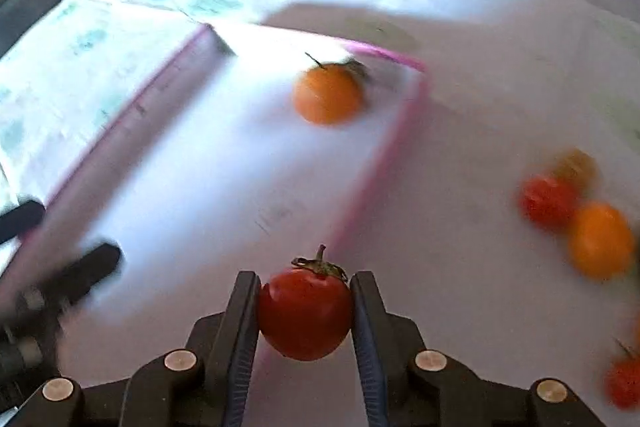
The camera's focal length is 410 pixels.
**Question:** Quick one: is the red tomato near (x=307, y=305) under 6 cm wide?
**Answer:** Yes

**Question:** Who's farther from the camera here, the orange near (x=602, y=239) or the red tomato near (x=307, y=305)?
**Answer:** The orange sits farther back.

